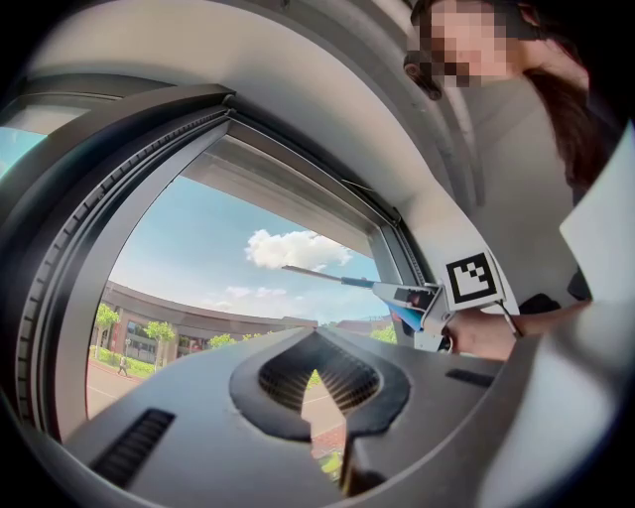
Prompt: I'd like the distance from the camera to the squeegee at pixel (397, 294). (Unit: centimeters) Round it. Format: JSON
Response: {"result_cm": 20}

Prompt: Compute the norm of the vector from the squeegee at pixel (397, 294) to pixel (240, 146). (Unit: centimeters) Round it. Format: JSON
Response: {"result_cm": 55}

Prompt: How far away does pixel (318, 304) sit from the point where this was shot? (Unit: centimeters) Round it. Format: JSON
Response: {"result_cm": 44}

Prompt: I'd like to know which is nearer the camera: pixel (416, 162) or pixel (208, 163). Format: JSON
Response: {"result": "pixel (208, 163)"}

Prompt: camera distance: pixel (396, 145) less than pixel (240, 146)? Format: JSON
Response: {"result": false}

